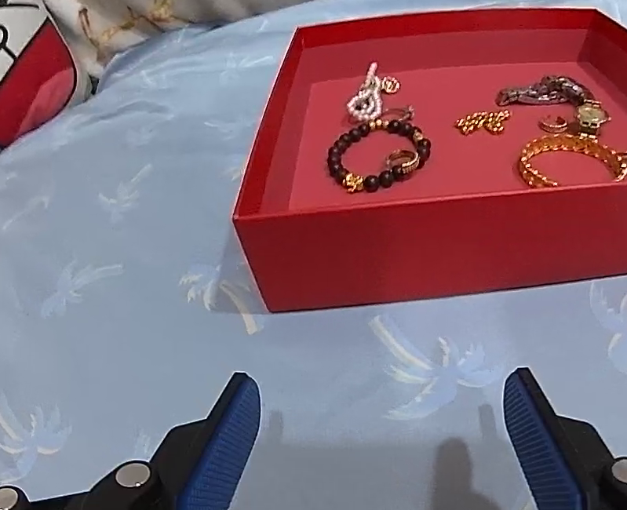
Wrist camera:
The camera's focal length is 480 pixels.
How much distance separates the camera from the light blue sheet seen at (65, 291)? I'd say 9.2 inches.
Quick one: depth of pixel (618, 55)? Depth: 10.9 inches.
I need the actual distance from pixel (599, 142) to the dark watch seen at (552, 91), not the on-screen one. That's roughly 2.3 inches.
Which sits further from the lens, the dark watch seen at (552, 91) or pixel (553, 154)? The more distant is the dark watch seen at (552, 91).
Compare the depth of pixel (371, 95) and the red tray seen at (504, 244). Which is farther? That's pixel (371, 95).
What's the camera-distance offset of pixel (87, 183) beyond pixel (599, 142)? Looks like 3.0 inches.
